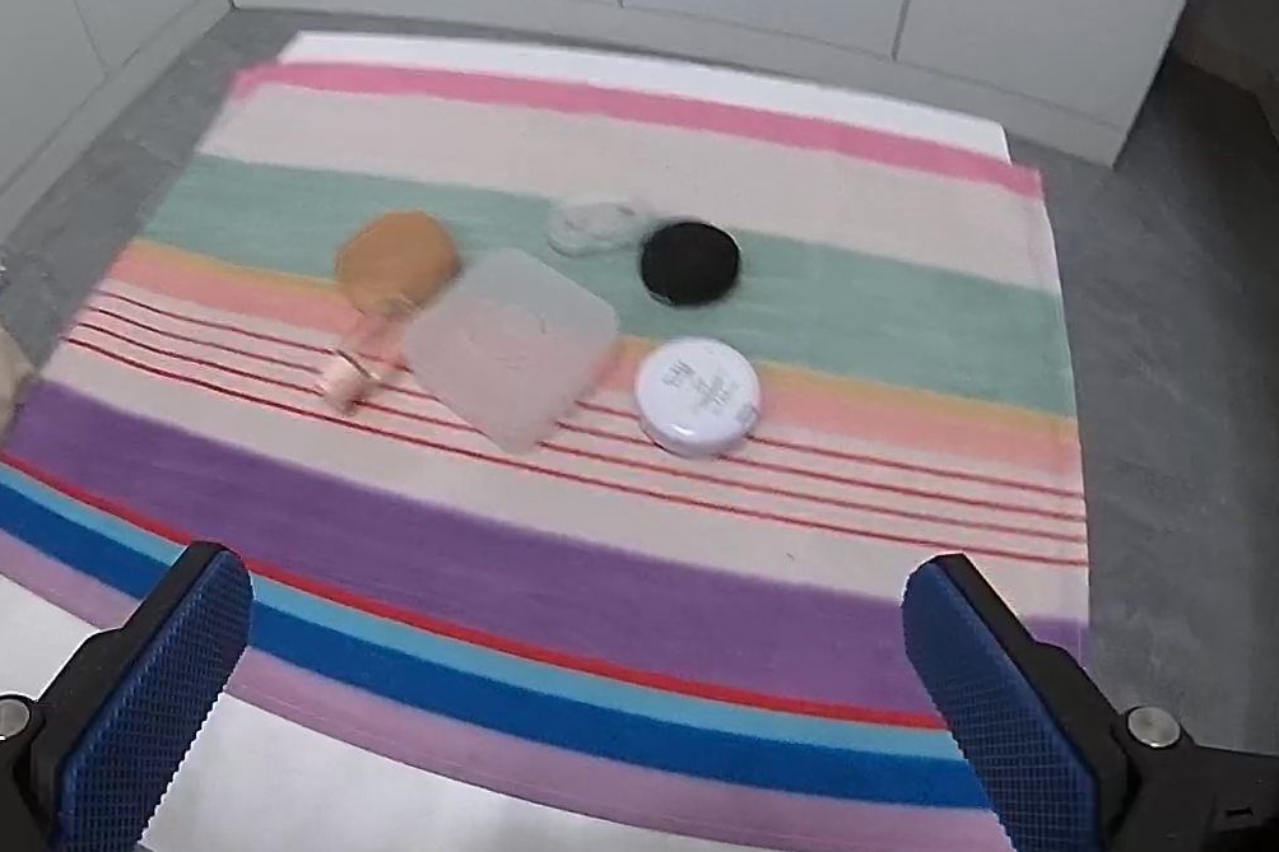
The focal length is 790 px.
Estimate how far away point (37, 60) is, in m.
1.10
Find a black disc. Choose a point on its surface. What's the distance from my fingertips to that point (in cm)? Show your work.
Where the fingertips would meet: at (577, 543), depth ≈ 12.9 cm
Black disc: at (689, 264), depth ≈ 40.5 cm
Forward = object depth - fingertip depth = 40.5 - 12.9 = 27.6 cm
Right of the fingertips ≈ 6.1 cm
Down from the fingertips ≈ -6.9 cm
Distance = √(forward² + right² + down²) = √(27.6² + 6.1² + (-6.9)²) = 29.1 cm
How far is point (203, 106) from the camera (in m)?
1.32
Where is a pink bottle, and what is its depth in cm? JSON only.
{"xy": [364, 373], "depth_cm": 36.4}
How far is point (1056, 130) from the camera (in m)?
1.12
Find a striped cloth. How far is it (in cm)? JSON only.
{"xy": [441, 545], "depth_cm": 32.7}
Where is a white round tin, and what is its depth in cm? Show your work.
Pixel: (696, 399)
Opposite edges: (633, 397), (761, 397)
Span in pixels = 761 - 633 = 128 px
Physical span ≈ 5.8 cm
Depth = focal length × physical span / span in pixels = 790 × 5.8 / 128 = 35.8 cm
